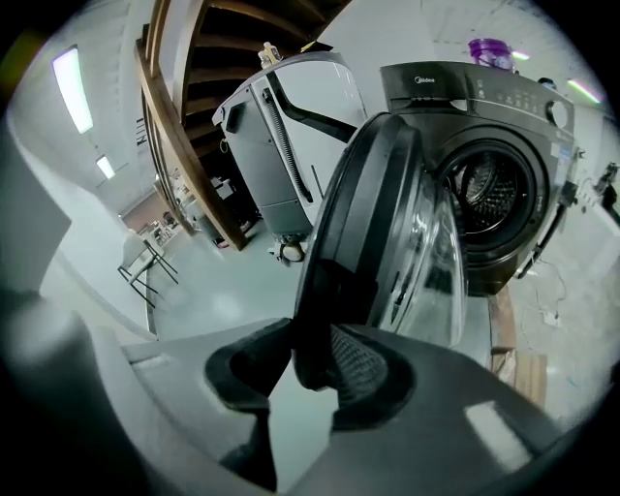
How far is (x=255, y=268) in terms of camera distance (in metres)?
1.142

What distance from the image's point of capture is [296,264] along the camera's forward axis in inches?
40.61

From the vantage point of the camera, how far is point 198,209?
1254 millimetres

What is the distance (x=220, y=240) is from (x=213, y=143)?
108.8 centimetres

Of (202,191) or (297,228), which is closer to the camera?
(297,228)

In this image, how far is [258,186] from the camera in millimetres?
715

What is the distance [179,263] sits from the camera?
5.783ft

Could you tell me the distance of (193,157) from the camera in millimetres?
867

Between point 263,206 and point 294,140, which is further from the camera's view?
point 263,206

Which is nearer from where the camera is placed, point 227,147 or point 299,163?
point 299,163

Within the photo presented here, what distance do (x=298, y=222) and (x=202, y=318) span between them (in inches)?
41.69

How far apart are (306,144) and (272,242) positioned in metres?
0.948

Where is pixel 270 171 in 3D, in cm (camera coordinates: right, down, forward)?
(-18.7, -35.8, 62.7)

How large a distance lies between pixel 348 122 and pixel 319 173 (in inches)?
9.28

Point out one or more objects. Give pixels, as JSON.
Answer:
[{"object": "dark grey washing machine", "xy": [519, 126]}, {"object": "drum", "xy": [489, 194]}]

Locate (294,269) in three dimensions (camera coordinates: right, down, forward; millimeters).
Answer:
(-109, 149, 1005)

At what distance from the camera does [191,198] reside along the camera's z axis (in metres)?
1.199

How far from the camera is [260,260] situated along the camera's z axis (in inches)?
47.25
